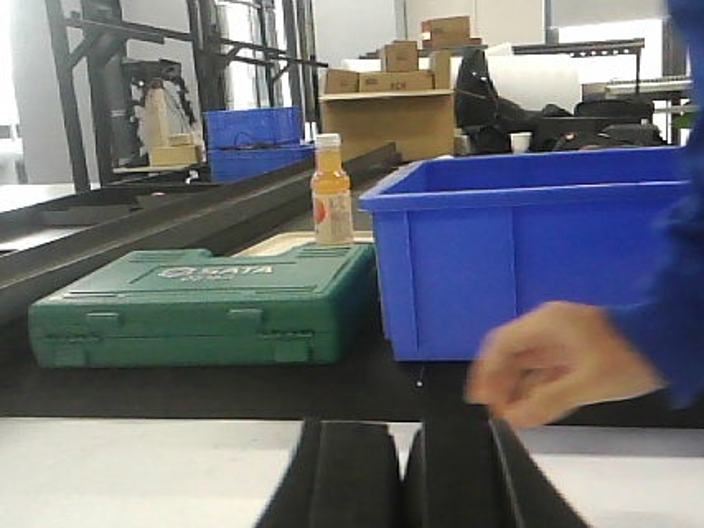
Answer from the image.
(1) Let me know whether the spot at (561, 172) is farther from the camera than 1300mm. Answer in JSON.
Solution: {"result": false}
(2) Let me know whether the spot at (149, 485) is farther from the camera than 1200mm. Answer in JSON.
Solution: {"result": false}
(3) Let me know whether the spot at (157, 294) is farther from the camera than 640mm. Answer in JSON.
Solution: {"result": true}
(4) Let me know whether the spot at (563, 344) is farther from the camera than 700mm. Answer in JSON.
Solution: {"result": false}
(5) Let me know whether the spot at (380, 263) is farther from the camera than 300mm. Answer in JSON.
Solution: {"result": true}
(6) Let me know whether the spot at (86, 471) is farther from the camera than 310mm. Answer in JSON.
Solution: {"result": true}
